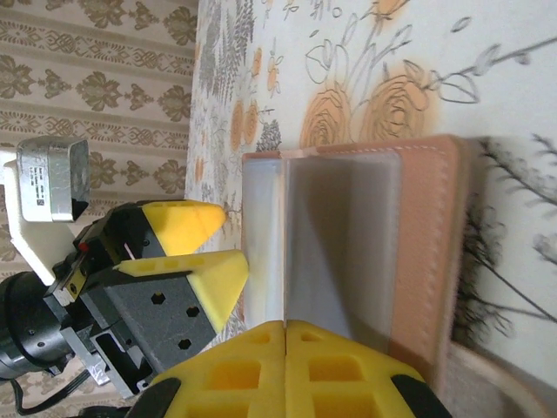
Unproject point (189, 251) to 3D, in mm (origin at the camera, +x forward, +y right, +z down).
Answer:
(277, -75, 35)

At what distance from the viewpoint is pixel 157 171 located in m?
0.665

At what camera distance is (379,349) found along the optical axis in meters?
0.085

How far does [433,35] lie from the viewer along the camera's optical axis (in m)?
0.082

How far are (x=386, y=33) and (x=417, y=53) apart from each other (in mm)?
17

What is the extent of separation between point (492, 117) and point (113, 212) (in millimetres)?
254

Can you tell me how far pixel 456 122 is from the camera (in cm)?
7.5

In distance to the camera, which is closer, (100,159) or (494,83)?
(494,83)

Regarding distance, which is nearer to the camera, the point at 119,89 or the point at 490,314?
the point at 490,314

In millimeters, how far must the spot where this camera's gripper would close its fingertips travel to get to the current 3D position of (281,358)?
23

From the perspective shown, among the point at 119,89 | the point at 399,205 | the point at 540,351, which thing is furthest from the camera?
the point at 119,89

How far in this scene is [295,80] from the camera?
161mm

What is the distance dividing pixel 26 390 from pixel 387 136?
0.805 metres

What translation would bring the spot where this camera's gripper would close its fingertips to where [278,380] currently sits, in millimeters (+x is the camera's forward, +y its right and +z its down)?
(-30, -2, -4)

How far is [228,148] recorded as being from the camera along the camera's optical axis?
290 mm

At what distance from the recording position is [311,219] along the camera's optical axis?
0.414 feet

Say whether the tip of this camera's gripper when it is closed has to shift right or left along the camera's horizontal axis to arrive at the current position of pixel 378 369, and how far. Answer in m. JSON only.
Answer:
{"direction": "right", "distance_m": 0.018}

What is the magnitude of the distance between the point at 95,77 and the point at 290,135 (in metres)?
0.586

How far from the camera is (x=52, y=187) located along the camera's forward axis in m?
0.172

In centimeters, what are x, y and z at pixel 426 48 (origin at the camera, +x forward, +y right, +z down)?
(8.4, 3.6, -4.0)

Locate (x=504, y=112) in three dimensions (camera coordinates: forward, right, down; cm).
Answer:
(6.5, 4.3, -1.8)

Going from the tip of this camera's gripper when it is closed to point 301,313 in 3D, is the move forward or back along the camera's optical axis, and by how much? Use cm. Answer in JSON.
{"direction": "forward", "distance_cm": 3.8}

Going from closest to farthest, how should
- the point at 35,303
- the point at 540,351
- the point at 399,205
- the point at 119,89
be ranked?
the point at 540,351 → the point at 399,205 → the point at 35,303 → the point at 119,89

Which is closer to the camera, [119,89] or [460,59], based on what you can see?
[460,59]

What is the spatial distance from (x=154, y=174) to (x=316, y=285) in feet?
2.000

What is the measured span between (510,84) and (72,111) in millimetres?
692

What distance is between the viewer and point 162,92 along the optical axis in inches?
25.35
